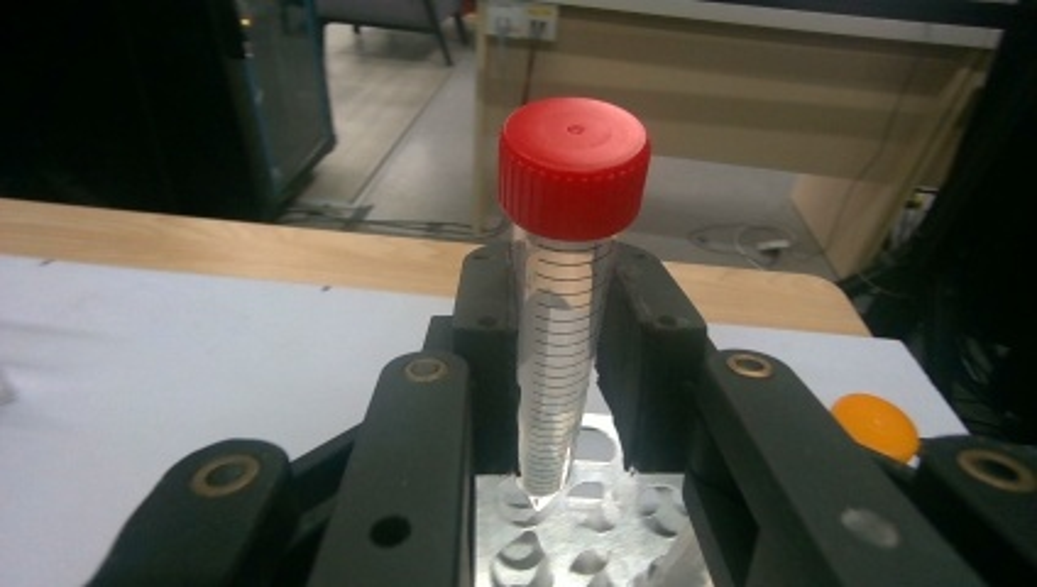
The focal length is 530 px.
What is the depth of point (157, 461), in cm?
25.6
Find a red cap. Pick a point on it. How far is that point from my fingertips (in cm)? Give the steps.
Where the fingertips would meet: pixel (560, 324), depth ~ 11.2 cm
Red cap: pixel (573, 140), depth ~ 6.8 cm
Forward = object depth - fingertip depth = 6.8 - 11.2 = -4.4 cm
Right of the fingertips ~ -0.2 cm
Down from the fingertips ~ -2.6 cm
Straight-line distance = sqrt(forward**2 + right**2 + down**2) = sqrt((-4.4)**2 + (-0.2)**2 + (-2.6)**2) = 5.1 cm
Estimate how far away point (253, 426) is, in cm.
27.5
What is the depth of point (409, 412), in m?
0.065
